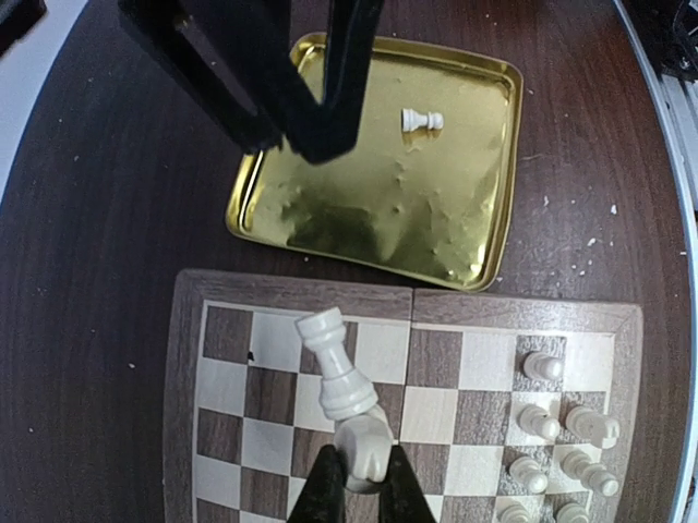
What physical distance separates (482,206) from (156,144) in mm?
265

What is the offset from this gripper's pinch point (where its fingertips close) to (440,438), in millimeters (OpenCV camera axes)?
(42, 35, 85)

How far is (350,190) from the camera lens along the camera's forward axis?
234 millimetres

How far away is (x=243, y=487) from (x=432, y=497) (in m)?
0.108

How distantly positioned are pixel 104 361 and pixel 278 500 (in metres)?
0.180

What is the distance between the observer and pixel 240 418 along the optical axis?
0.190 metres

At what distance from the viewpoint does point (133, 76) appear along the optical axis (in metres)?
0.294

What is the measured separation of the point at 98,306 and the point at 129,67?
10.06 inches

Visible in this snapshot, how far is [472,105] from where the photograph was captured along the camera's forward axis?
234 mm

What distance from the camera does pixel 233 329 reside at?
7.85 inches

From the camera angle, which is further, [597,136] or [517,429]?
[597,136]

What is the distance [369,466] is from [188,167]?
26.0 cm

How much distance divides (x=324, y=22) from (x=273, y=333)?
0.262m

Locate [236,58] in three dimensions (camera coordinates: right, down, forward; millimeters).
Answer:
(-26, -46, 66)

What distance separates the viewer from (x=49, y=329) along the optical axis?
0.256 meters

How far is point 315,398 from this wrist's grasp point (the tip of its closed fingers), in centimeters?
9.9

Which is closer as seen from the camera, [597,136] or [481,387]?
[481,387]

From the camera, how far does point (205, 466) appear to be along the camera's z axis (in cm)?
18.7

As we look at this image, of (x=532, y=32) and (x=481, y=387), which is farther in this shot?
(x=532, y=32)

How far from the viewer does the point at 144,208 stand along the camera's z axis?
0.848 feet

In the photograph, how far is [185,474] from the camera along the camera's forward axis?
0.613 feet

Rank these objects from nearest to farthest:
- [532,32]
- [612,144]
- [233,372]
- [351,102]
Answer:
[351,102] < [233,372] < [612,144] < [532,32]

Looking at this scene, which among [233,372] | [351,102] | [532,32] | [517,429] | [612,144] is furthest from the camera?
[532,32]

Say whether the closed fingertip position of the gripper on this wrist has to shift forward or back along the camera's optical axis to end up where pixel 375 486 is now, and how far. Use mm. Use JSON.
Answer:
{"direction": "back", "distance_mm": 17}

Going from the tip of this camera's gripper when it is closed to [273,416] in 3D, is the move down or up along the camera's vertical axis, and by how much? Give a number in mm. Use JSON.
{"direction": "down", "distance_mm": 27}

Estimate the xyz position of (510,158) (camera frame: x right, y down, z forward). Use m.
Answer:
(0.100, -0.075, 0.221)

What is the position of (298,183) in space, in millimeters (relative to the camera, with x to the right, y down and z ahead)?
(-41, -60, 240)
